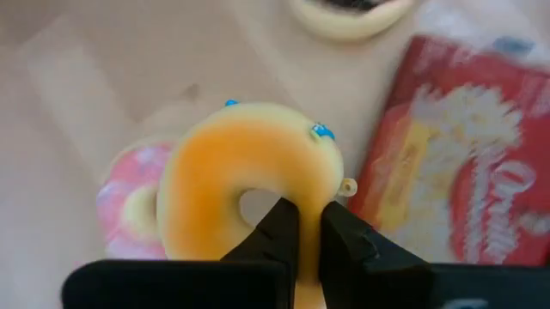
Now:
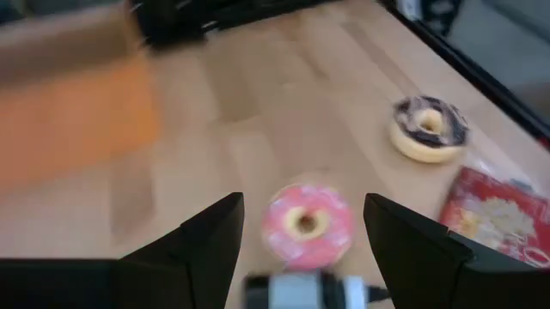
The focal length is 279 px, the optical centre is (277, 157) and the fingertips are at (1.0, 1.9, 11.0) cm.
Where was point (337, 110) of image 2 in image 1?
out of view
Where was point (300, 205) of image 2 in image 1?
[142, 185]
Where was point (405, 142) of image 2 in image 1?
[313, 15]
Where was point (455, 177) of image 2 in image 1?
[402, 58]
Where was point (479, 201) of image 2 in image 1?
[435, 100]
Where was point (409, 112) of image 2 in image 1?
out of view
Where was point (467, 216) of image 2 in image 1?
[411, 134]
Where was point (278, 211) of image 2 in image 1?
[111, 203]
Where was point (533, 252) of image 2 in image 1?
[508, 172]
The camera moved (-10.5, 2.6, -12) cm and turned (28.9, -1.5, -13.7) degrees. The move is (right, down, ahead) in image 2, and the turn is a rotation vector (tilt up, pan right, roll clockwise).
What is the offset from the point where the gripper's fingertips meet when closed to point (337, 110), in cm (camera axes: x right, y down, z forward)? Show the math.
Match in image 1: out of view, so can't triangulate
Depth: about 35.9 cm
Right of the camera = (x - centre x) * depth / focal length = (337 - 277) * 35.9 / 279 = 7.7 cm
Down from the camera = (y - centre y) * depth / focal length = (110 - 157) * 35.9 / 279 = -6.0 cm
Offset = (right, down, depth) - fingertips = (7.7, -6.0, 35.9) - (1.0, 1.9, 11.0) = (6.7, -7.9, 24.9) cm
Between the fingers? no
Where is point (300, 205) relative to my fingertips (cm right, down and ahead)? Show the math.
Match in image 1: (142, 185)
Lens distortion: small
With the camera's turn undone = (142, 185) rotated by (-28.9, 1.5, 13.7) degrees = (108, 305)
Disparity in x = 108 - 300 = -192 px
Pixels from centre = 108 - 277 = -169 px
Depth = (focal length * move right - pixels from centre * move ahead) / disparity = (279 * (-10.5) - (-169) * (-12)) / (-192) = (-2929.5 - 2028) / (-192) = -4957.5 / (-192) = 25.8 cm
Right of the camera = (x - centre x) * depth / focal length = (300 - 277) * 25.8 / 279 = 2.1 cm
Down from the camera = (y - centre y) * depth / focal length = (205 - 157) * 25.8 / 279 = 4.4 cm
Offset = (right, down, depth) - fingertips = (2.1, 4.4, 25.8) - (1.0, 1.9, 11.0) = (1.1, 2.5, 14.8) cm
Between the fingers? no
